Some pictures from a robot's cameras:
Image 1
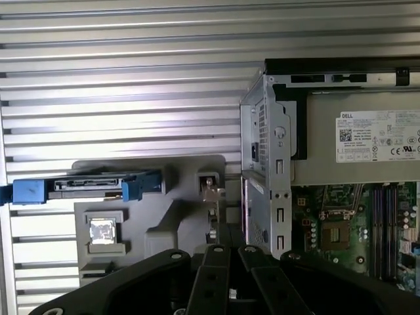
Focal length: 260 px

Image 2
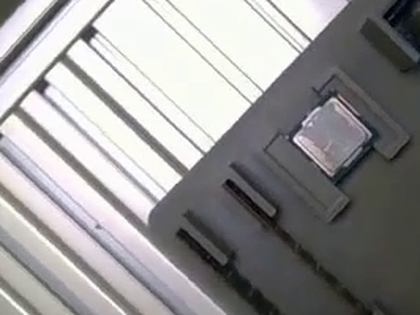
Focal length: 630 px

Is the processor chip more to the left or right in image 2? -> right
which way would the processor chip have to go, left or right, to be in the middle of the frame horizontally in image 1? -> right
